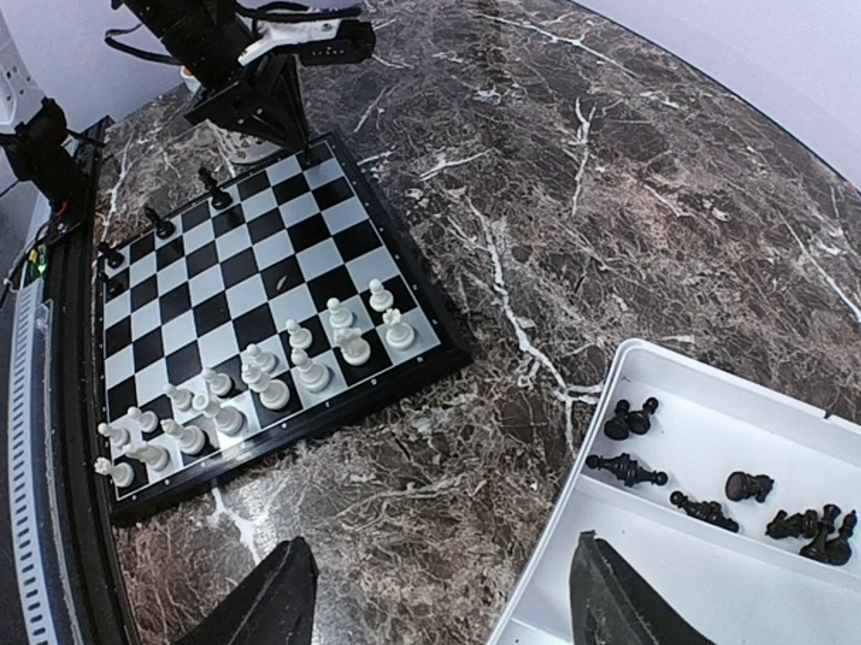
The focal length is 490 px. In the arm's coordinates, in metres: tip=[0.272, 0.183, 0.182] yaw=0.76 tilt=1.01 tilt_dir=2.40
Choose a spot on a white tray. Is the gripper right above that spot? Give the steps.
White tray: pixel (758, 598)
Going straight down, the gripper lands at: (479, 583)
Offset right in the image ~ 0.158 m
Offset up in the image ~ -0.031 m
Image right, in the arm's axes = (cos(yaw), sin(yaw)) = (cos(0.76), sin(0.76)) = (0.725, 0.689)
Image up, in the arm's axes = (-sin(yaw), cos(yaw)) = (-0.689, 0.725)
Move = offset right * image right + offset up * image up = 0.158 * (0.725, 0.689) + (-0.031) * (-0.689, 0.725) = (0.136, 0.086) m
Goal = tip + move = (0.272, 0.183) + (0.136, 0.086) = (0.408, 0.269) m
Length of the move = sqrt(0.136**2 + 0.086**2) = 0.161 m
Lined up (within 0.02 m)? 0.161 >= 0.02, so no
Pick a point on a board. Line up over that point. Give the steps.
Board: pixel (304, 237)
Going straight down, the gripper lands at: (479, 583)
Offset right in the image ~ -0.127 m
Offset up in the image ~ 0.248 m
Image right, in the arm's axes = (cos(yaw), sin(yaw)) = (cos(0.76), sin(0.76)) = (0.725, 0.689)
Image up, in the arm's axes = (-sin(yaw), cos(yaw)) = (-0.689, 0.725)
Move = offset right * image right + offset up * image up = -0.127 * (0.725, 0.689) + 0.248 * (-0.689, 0.725) = (-0.263, 0.092) m
Goal = tip + move = (0.272, 0.183) + (-0.263, 0.092) = (0.009, 0.275) m
Length of the move = sqrt((-0.263)**2 + 0.092**2) = 0.279 m
Lined up before moving (within 0.02 m)? 0.279 >= 0.02, so no
